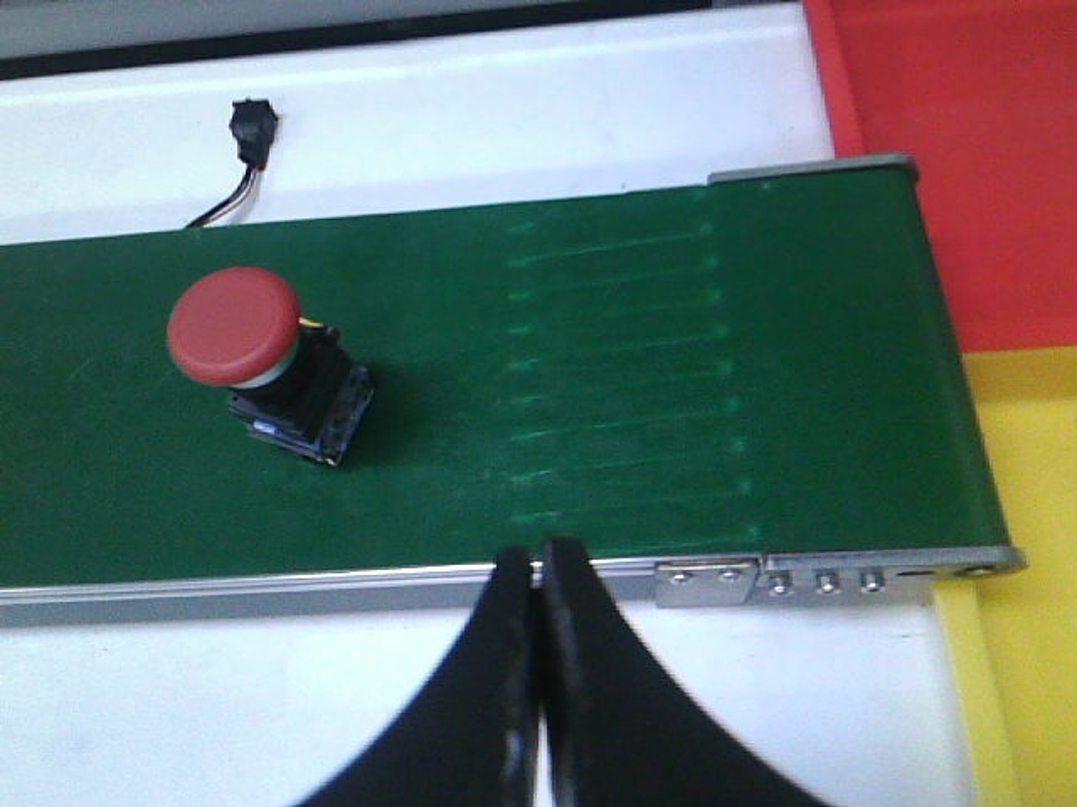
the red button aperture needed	37 mm
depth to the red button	230 mm
